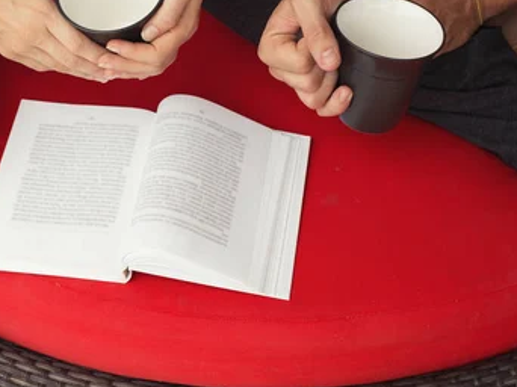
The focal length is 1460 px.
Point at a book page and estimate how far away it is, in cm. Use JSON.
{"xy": [201, 186], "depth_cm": 123.6}
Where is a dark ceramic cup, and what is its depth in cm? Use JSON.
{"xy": [383, 56], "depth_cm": 111.6}
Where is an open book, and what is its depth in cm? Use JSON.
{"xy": [145, 195], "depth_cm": 122.8}
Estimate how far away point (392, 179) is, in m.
1.271
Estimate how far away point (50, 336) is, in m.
1.218
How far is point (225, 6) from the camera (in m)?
1.388
